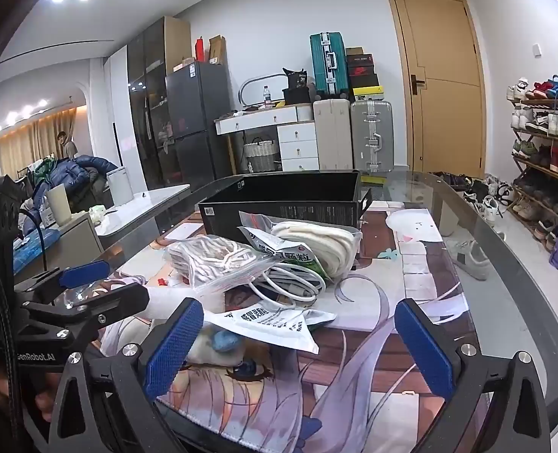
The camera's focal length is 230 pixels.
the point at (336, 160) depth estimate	1.9 metres.
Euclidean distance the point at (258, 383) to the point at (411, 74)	2.6 metres.
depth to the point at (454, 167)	1.9 metres.
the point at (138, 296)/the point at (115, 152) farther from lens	The point at (115, 152).
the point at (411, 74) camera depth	1.7 metres.
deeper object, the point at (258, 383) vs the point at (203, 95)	The point at (203, 95).
